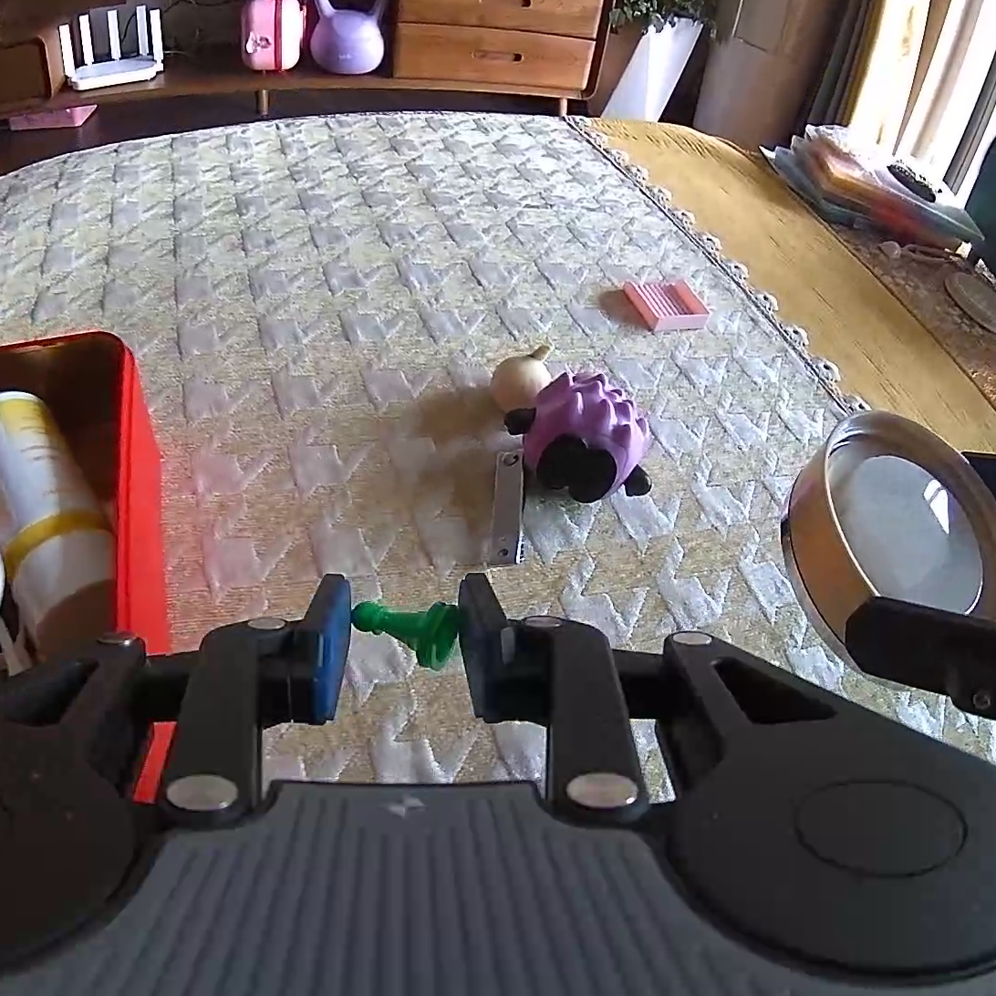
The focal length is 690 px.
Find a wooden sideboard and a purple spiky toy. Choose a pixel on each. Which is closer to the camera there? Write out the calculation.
Wooden sideboard: at (519, 24), depth ≈ 140.3 cm
Purple spiky toy: at (585, 435), depth ≈ 26.4 cm
Compare the depths: 26.4 < 140.3
Closer to the camera: purple spiky toy
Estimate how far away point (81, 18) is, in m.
1.342
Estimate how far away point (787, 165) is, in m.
0.585
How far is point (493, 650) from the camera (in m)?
0.099
